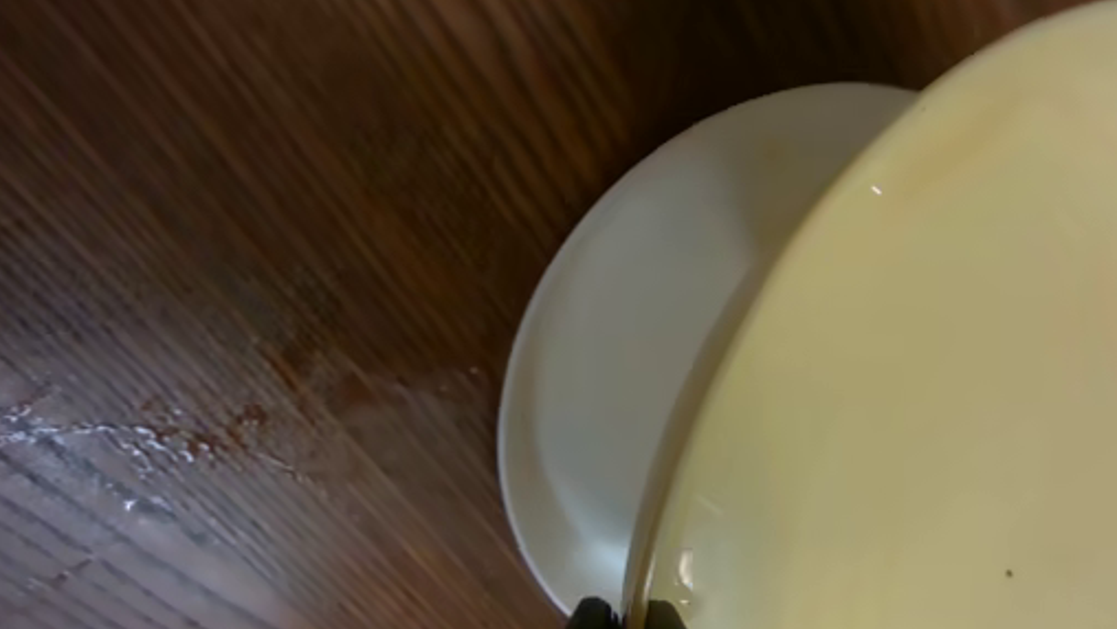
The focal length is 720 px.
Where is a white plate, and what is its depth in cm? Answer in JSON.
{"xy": [702, 212], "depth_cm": 19.4}
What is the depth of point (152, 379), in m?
0.179
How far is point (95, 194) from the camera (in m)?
0.162
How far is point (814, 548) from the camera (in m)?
0.102
